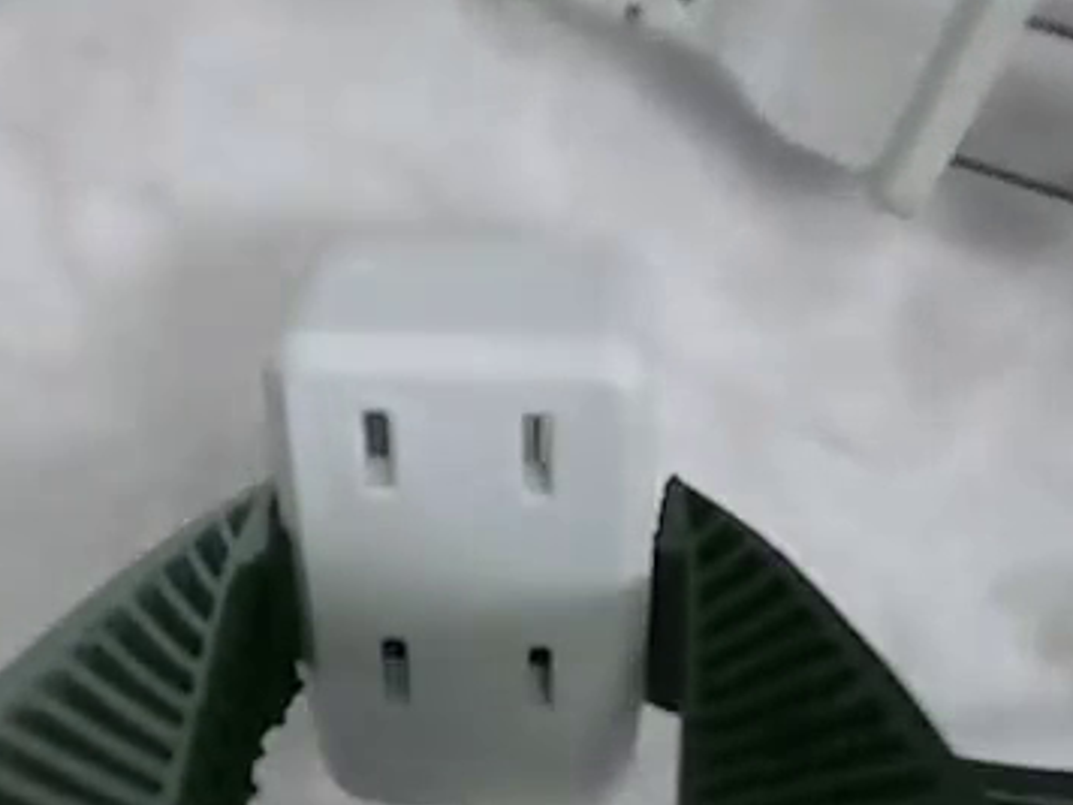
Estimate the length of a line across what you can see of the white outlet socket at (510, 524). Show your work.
Actual span ≈ 2.9 cm
Edge pixels: (295, 537), (656, 516)
Span in the image = √((656 − 295)² + (537 − 516)²) = 362 px
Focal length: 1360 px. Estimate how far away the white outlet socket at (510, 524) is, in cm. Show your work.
Depth = focal length × actual span ÷ span in the image = 1360 × 2.9 ÷ 362 = 10.9 cm
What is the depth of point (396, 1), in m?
0.12
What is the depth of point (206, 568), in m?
0.11
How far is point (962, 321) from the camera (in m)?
0.13
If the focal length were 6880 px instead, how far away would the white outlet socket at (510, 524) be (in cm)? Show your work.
Depth = focal length × actual span ÷ span in the image = 6880 × 2.9 ÷ 362 = 55.1 cm
